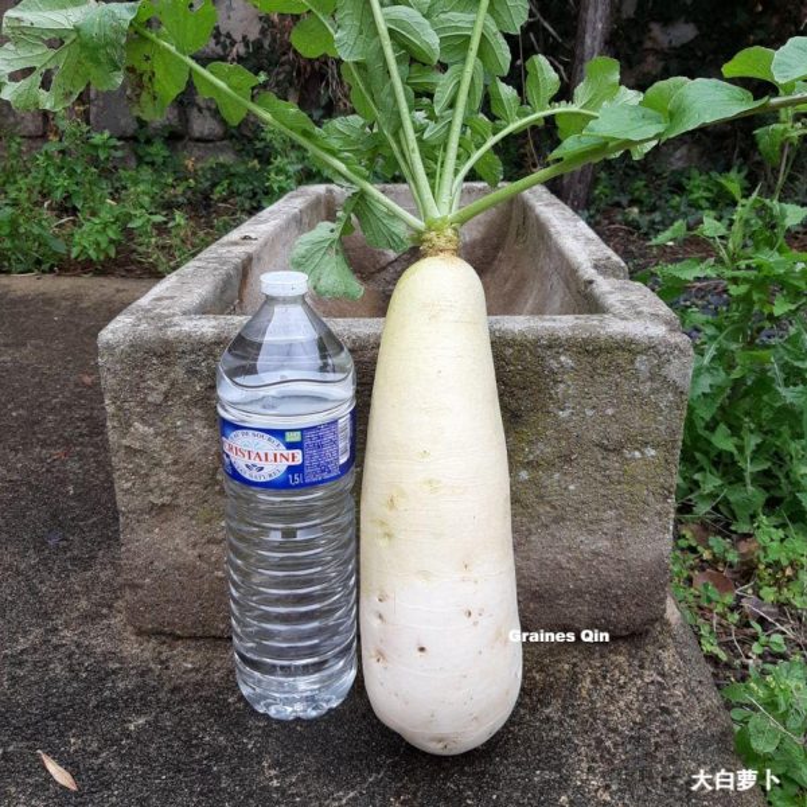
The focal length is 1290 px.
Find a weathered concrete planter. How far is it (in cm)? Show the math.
Location: (546, 388)
Opposite edges: (106, 408), (683, 412)
Apparent span = √((683 − 106)² + (412 − 408)²) = 577 px
Physical span ≈ 43.1 cm
Distance from the camera = focal length × physical span / apparent span = 1290 × 43.1 / 577 = 96.4 cm
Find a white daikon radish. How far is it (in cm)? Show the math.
Location: (437, 522)
Opposite edges: (433, 260), (441, 752)
Apparent span = √((441 − 433)² + (752 − 260)²) = 492 px
Physical span ≈ 32.4 cm
Distance from the camera = focal length × physical span / apparent span = 1290 × 32.4 / 492 = 85.0 cm
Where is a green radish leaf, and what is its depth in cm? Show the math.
Location: (706, 105)
Opposite edges: (670, 114), (765, 98)
Apparent span = √((765 − 670)² + (114 − 98)²) = 96 px
Physical span ≈ 6.2 cm
Distance from the camera = focal length × physical span / apparent span = 1290 × 6.2 / 96 = 83.3 cm
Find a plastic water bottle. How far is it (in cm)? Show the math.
Location: (291, 506)
Opposite edges: (283, 272), (299, 716)
Apparent span = √((299 − 283)² + (716 − 272)²) = 444 px
Physical span ≈ 33.2 cm
Distance from the camera = focal length × physical span / apparent span = 1290 × 33.2 / 444 = 96.5 cm
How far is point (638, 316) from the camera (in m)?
0.942
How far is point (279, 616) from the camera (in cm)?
101.5
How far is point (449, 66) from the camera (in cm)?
94.4
